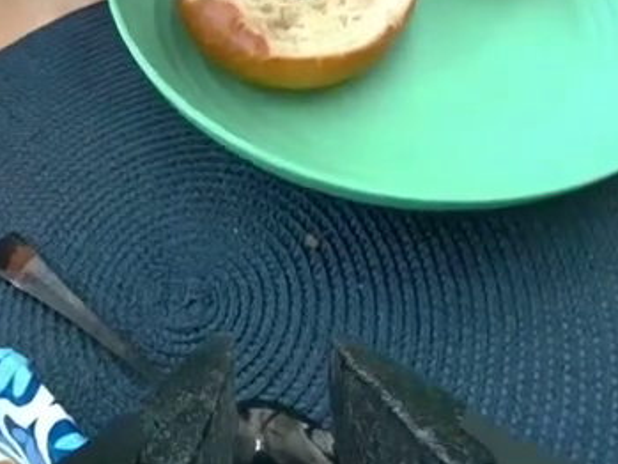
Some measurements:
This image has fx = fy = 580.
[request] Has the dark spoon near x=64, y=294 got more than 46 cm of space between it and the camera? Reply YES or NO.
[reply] NO.
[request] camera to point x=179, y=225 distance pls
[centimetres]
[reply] 25.1
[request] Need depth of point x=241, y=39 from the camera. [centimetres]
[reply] 24.2
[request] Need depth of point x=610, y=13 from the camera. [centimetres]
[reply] 27.3
